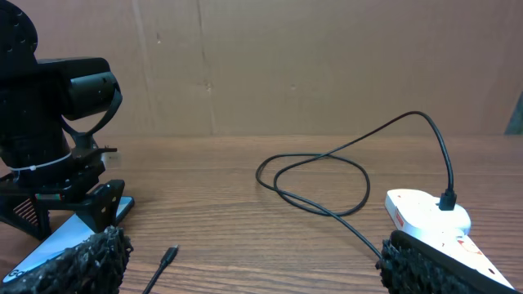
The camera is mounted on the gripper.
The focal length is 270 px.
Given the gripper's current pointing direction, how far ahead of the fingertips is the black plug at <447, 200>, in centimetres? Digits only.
16.7
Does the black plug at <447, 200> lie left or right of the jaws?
right
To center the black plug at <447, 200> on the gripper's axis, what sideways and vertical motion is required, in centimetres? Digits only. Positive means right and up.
20.6, -10.3
